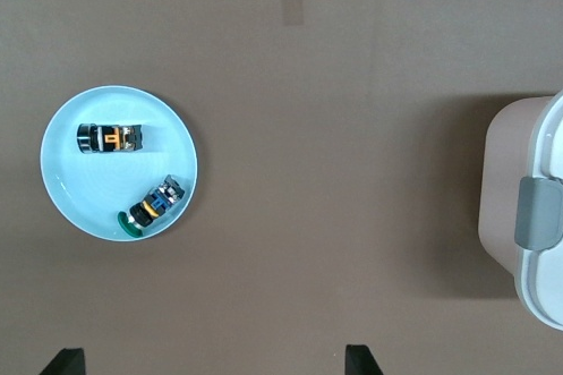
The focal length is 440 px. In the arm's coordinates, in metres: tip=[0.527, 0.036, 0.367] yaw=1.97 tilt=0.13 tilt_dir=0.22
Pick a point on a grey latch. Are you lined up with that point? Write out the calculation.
Grey latch: at (542, 214)
Where the gripper would land: (244, 171)
Offset right in the picture ≈ 0.264 m
Offset up in the picture ≈ -0.013 m
Picture right, in the arm's axes = (cos(yaw), sin(yaw)) = (cos(1.97), sin(1.97)) = (-0.389, 0.921)
Picture up, in the arm's axes = (-sin(yaw), cos(yaw)) = (-0.921, -0.389)
Move = offset right × picture right + offset up × picture up = 0.264 × (-0.389, 0.921) + (-0.013) × (-0.921, -0.389) = (-0.091, 0.248) m
Goal = tip + move = (0.527, 0.036) + (-0.091, 0.248) = (0.436, 0.284) m
Length of the move = √((-0.091)² + 0.248²) = 0.264 m
Lined up (within 0.02 m)? 0.264 ≥ 0.02, so no
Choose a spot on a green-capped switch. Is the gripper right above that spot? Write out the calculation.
Green-capped switch: at (152, 209)
Where the gripper would land: (244, 171)
Offset right in the picture ≈ -0.106 m
Offset up in the picture ≈ -0.035 m
Picture right, in the arm's axes = (cos(yaw), sin(yaw)) = (cos(1.97), sin(1.97)) = (-0.389, 0.921)
Picture up, in the arm's axes = (-sin(yaw), cos(yaw)) = (-0.921, -0.389)
Move = offset right × picture right + offset up × picture up = -0.106 × (-0.389, 0.921) + (-0.035) × (-0.921, -0.389) = (0.073, -0.084) m
Goal = tip + move = (0.527, 0.036) + (0.073, -0.084) = (0.600, -0.048) m
Length of the move = √(0.073² + (-0.084)²) = 0.111 m
Lined up (within 0.02 m)? 0.111 ≥ 0.02, so no
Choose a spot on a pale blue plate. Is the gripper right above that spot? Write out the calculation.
Pale blue plate: at (74, 167)
Where the gripper would land: (244, 171)
Offset right in the picture ≈ -0.206 m
Offset up in the picture ≈ 0.010 m
Picture right, in the arm's axes = (cos(yaw), sin(yaw)) = (cos(1.97), sin(1.97)) = (-0.389, 0.921)
Picture up, in the arm's axes = (-sin(yaw), cos(yaw)) = (-0.921, -0.389)
Move = offset right × picture right + offset up × picture up = -0.206 × (-0.389, 0.921) + 0.010 × (-0.921, -0.389) = (0.071, -0.194) m
Goal = tip + move = (0.527, 0.036) + (0.071, -0.194) = (0.598, -0.158) m
Length of the move = √(0.071² + (-0.194)²) = 0.207 m
Lined up (within 0.02 m)? 0.207 ≥ 0.02, so no
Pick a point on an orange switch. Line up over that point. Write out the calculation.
Orange switch: at (111, 138)
Where the gripper would land: (244, 171)
Offset right in the picture ≈ -0.146 m
Offset up in the picture ≈ 0.047 m
Picture right, in the arm's axes = (cos(yaw), sin(yaw)) = (cos(1.97), sin(1.97)) = (-0.389, 0.921)
Picture up, in the arm's axes = (-sin(yaw), cos(yaw)) = (-0.921, -0.389)
Move = offset right × picture right + offset up × picture up = -0.146 × (-0.389, 0.921) + 0.047 × (-0.921, -0.389) = (0.014, -0.153) m
Goal = tip + move = (0.527, 0.036) + (0.014, -0.153) = (0.541, -0.117) m
Length of the move = √(0.014² + (-0.153)²) = 0.154 m
Lined up before moving (within 0.02 m)? 0.154 ≥ 0.02, so no
